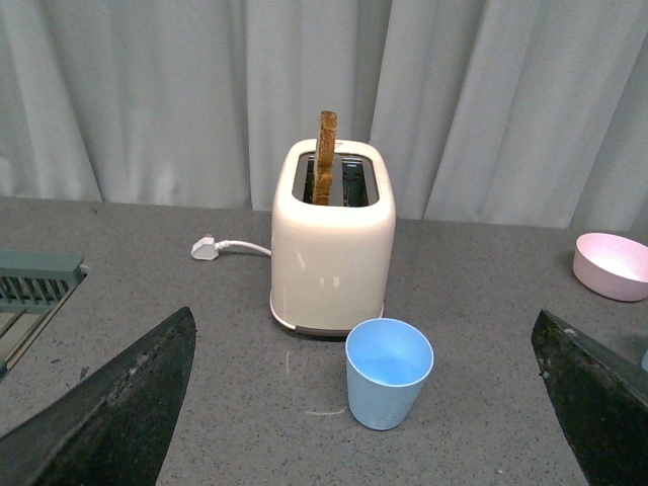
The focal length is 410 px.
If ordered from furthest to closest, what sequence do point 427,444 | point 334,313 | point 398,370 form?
point 334,313, point 398,370, point 427,444

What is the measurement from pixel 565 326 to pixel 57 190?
0.822m

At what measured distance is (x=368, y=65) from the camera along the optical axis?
583mm

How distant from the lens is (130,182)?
2.325 feet

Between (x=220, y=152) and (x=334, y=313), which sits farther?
(x=220, y=152)

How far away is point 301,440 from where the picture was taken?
36.6 cm

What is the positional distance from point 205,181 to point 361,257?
0.399m

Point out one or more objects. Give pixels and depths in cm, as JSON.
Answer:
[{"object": "white plug", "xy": [205, 249], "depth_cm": 57.8}]

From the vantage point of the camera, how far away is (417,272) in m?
0.591

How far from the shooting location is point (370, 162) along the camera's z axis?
0.494 metres

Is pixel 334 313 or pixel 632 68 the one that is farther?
pixel 632 68

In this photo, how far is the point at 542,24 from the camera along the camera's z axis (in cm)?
54.1

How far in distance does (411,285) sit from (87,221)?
533 mm

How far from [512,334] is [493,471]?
188 millimetres

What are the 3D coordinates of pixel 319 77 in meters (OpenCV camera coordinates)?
(-0.006, -0.246, 0.579)

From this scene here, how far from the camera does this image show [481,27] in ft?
1.720

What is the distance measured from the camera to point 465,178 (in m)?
0.659

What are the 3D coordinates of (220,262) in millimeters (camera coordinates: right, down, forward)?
(-149, 20, 585)
